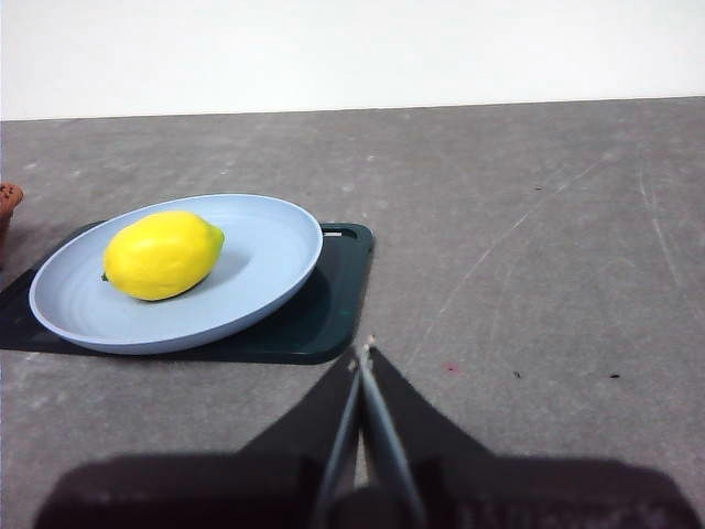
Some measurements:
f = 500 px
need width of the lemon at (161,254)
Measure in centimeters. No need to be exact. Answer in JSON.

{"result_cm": 8}

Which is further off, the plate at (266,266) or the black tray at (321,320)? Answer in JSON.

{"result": "plate"}

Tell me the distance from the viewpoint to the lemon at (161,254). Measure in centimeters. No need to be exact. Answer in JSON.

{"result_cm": 33}

